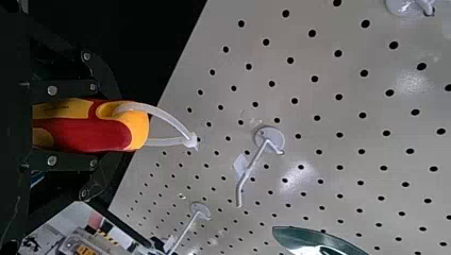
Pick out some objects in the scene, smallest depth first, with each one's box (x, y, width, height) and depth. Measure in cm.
- white pegboard: [111, 0, 340, 255]; 21.2 cm
- metal pegboard hook: [234, 126, 51, 82]; 26.0 cm
- metal pegboard hook: [167, 202, 45, 53]; 35.8 cm

